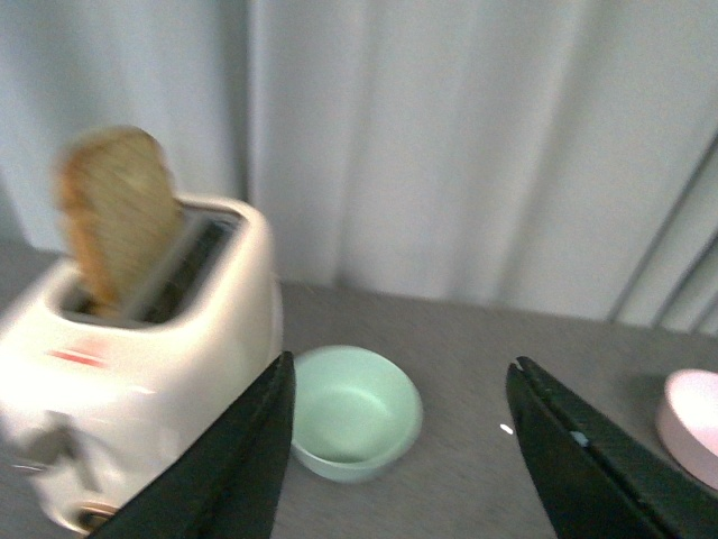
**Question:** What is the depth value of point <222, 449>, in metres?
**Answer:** It's roughly 0.070 metres from the lens.

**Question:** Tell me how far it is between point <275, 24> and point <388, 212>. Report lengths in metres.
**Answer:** My estimate is 0.221 metres.

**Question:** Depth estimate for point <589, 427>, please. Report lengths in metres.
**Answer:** Depth: 0.074 metres.

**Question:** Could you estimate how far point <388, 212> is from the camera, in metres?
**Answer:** Its depth is about 0.512 metres.

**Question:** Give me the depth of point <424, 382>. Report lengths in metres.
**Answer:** Maybe 0.471 metres.

